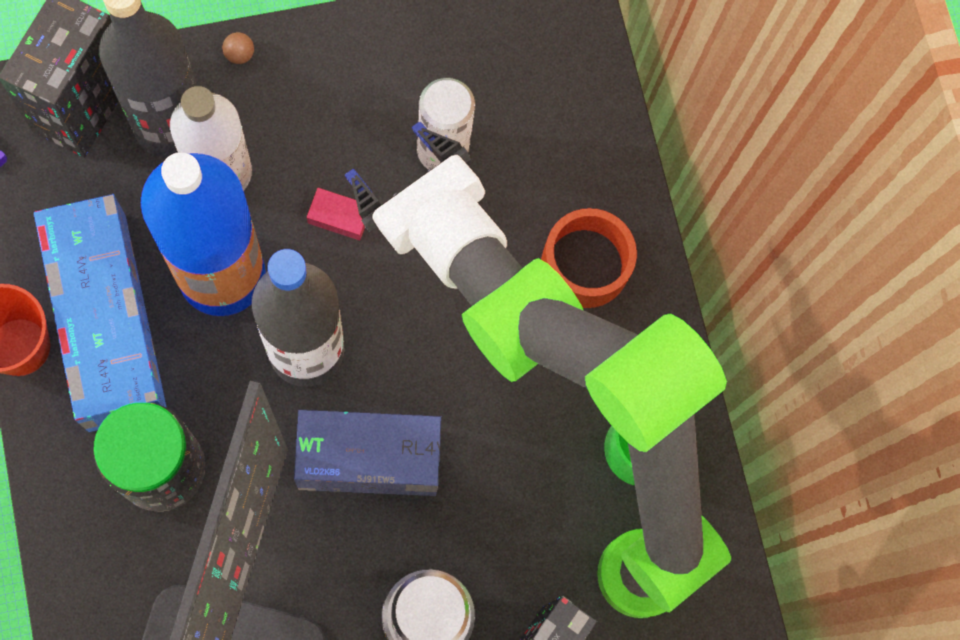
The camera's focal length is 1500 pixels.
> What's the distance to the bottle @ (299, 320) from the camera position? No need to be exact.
about 4 ft
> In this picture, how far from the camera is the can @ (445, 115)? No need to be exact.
about 5 ft
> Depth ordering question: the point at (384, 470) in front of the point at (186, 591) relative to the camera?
no
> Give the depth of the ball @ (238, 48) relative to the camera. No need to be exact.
about 5 ft
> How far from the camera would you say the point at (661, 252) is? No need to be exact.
about 5 ft
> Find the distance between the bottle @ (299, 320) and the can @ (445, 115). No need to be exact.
about 1 ft
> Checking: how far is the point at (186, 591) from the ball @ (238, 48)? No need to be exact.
about 2 ft
